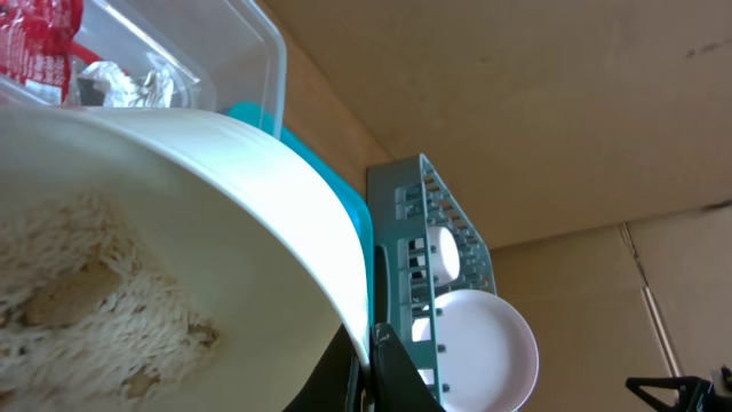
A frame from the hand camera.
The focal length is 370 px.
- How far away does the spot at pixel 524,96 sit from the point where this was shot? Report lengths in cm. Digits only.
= 65.5
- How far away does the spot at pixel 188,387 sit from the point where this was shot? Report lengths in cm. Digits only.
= 12.6
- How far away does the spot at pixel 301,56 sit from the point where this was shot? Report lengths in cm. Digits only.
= 57.1
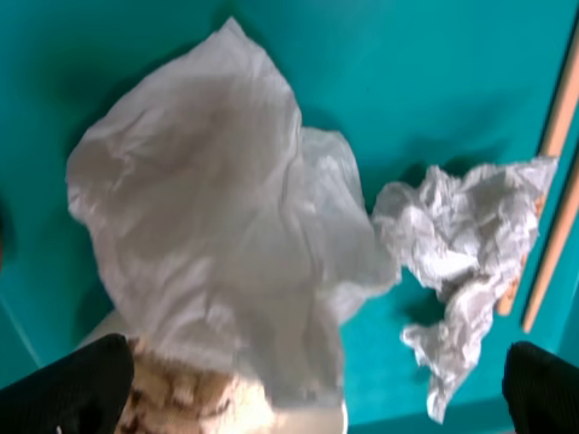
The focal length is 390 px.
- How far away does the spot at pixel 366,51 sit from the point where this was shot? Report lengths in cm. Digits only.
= 13.5
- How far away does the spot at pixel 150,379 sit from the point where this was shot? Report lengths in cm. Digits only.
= 17.0
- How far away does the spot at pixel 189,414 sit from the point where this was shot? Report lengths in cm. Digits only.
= 17.4
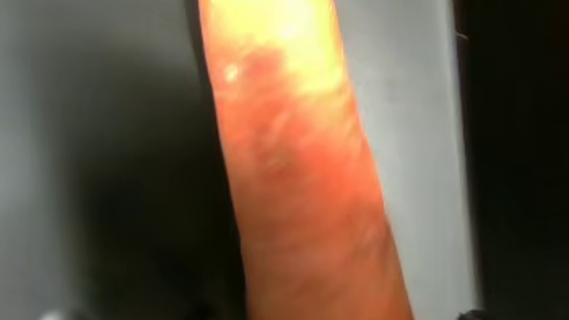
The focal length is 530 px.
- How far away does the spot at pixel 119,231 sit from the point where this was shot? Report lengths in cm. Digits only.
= 9.2
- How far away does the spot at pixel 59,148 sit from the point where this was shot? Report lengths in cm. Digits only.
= 8.4
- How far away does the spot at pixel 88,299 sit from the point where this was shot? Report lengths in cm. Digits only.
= 9.3
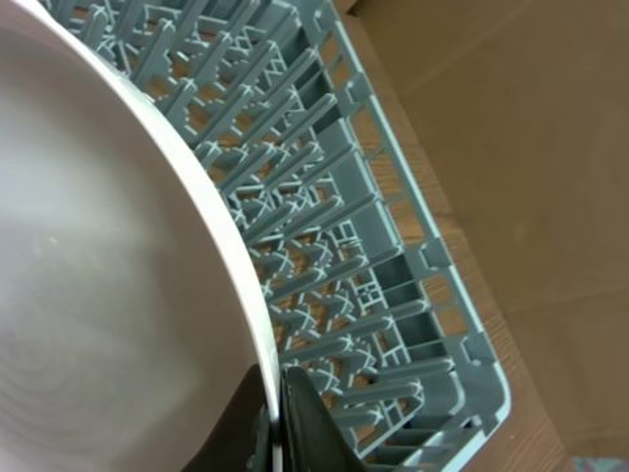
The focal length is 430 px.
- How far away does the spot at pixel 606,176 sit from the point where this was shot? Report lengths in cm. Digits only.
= 54.2
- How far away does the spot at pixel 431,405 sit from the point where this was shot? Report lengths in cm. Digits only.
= 43.4
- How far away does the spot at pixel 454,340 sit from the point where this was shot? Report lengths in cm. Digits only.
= 42.2
